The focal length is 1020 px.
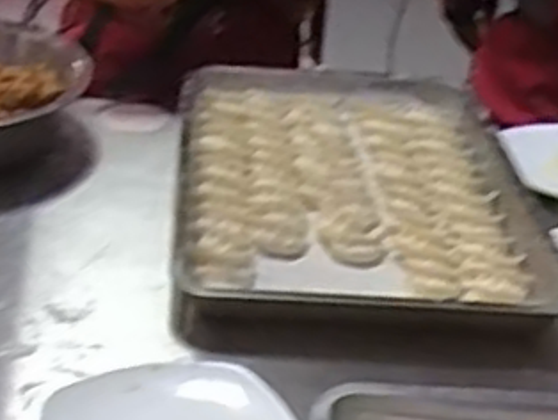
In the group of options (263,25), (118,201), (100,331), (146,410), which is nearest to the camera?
(146,410)

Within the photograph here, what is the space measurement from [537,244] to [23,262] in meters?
0.459

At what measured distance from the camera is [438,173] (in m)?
1.068

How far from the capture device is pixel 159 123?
114.3 cm

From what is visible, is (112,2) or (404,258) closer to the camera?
(404,258)

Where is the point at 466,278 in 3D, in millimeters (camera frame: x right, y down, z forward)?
(164, 61, 910)

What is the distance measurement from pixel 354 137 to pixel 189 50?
327 millimetres

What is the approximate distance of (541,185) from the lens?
1047 millimetres

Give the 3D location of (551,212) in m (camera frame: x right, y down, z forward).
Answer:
(0.259, 0.003, 0.995)

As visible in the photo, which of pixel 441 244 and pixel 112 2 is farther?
pixel 112 2

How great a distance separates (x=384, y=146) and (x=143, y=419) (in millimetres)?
507

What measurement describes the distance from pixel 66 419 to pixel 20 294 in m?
0.170

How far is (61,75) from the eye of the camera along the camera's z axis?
3.591 feet

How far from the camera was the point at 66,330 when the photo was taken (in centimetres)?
81.1

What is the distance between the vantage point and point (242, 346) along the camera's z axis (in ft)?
2.676

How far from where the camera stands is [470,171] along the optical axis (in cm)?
106.5

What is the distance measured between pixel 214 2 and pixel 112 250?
18.69 inches

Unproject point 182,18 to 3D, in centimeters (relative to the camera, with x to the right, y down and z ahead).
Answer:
(-12.1, -23.7, 128.0)

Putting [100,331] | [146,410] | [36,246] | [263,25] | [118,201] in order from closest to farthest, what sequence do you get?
[146,410], [100,331], [36,246], [118,201], [263,25]

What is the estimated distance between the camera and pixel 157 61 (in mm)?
1362

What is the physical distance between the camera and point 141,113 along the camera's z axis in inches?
46.61

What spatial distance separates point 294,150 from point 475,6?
59.6cm

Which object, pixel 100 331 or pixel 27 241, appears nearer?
pixel 100 331
